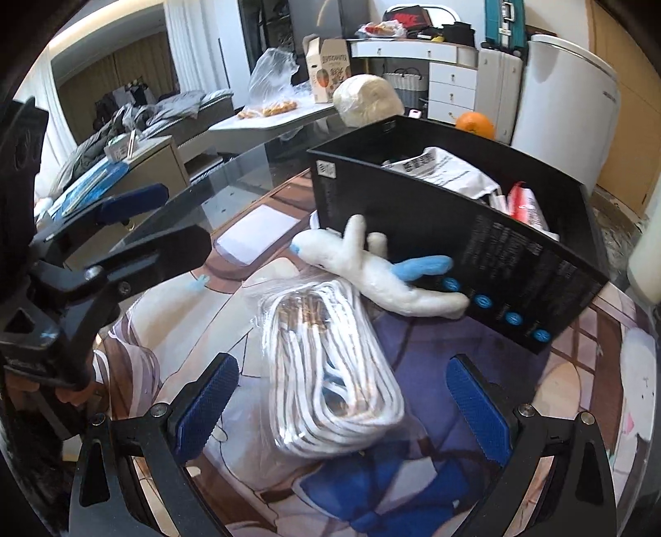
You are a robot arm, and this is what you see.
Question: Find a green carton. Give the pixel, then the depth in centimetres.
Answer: Not found.

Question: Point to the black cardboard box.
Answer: (x=474, y=256)

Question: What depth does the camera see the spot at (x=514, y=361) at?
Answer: ~12.1cm.

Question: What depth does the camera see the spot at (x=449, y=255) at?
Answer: ~12.3cm.

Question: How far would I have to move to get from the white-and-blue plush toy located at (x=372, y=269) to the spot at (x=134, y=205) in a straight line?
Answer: ~17.0cm.

